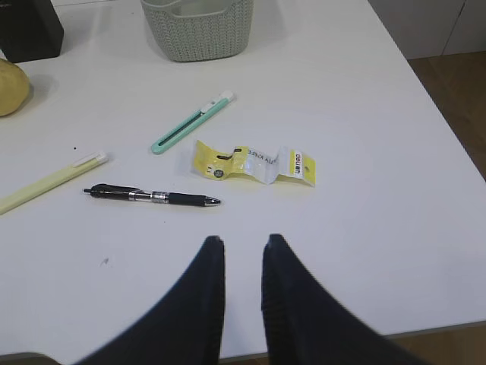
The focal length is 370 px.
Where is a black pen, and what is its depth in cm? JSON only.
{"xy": [152, 196], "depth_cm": 38.5}
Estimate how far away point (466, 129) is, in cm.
136.7
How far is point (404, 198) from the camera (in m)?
0.380
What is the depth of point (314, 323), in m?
0.071
